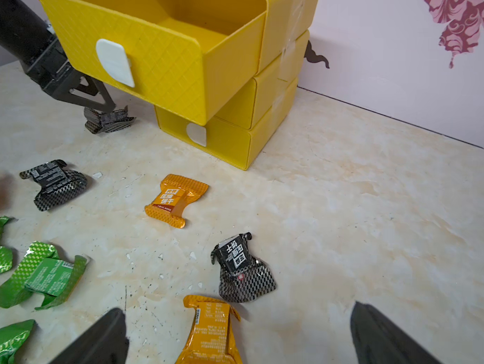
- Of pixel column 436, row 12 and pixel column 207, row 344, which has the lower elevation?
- Pixel column 207, row 344.
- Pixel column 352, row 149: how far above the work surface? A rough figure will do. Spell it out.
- Zero centimetres.
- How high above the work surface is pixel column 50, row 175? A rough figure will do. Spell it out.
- Two centimetres.
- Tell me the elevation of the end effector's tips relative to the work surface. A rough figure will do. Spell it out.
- Eighteen centimetres.
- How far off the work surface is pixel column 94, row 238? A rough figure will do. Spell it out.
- Zero centimetres.
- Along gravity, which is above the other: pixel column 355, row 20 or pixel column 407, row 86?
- Pixel column 355, row 20.
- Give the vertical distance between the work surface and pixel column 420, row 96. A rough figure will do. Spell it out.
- Four centimetres.
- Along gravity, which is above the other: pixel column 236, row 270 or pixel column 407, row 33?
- Pixel column 407, row 33.
